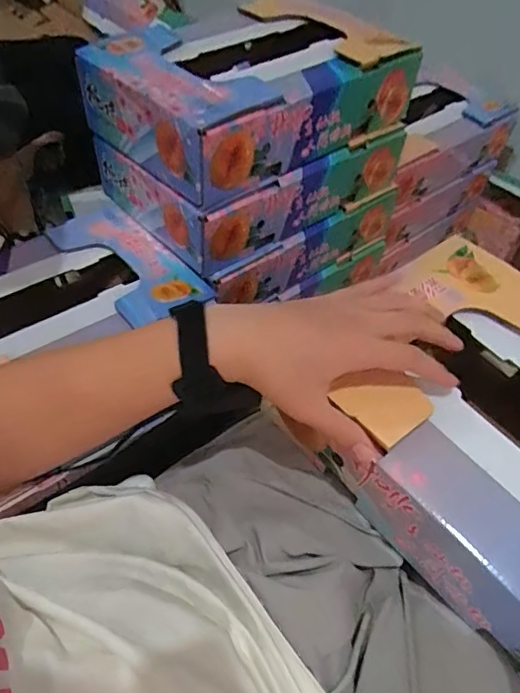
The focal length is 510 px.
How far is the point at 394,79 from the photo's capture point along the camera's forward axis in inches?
32.93

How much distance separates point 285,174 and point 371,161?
21.1cm

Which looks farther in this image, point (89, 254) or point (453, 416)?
point (89, 254)

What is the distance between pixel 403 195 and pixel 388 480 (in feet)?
2.682

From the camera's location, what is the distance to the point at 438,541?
0.372 meters

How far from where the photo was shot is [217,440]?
532 millimetres

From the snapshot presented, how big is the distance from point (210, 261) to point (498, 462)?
47.1cm

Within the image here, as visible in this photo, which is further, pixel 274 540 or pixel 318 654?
pixel 274 540

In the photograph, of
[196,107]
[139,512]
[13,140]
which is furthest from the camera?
[13,140]

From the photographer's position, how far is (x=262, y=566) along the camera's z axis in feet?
1.256

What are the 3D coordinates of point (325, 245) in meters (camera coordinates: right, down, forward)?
(0.108, -0.159, 0.908)

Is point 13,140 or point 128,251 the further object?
point 13,140

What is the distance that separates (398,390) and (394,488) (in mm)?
80

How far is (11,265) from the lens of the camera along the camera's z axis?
29.29 inches

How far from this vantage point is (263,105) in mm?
664

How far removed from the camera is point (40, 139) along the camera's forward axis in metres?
0.976

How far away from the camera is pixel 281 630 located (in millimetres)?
357

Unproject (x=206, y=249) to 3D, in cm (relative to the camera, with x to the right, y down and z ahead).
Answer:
(-7.4, -12.3, 72.1)

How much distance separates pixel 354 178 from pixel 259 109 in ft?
0.889

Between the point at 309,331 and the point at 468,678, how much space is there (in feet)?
0.967

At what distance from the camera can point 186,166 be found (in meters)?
0.658

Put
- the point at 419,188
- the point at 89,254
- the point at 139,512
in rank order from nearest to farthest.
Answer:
the point at 139,512
the point at 89,254
the point at 419,188

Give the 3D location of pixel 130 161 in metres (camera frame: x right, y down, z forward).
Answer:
(-0.182, -0.249, 0.764)
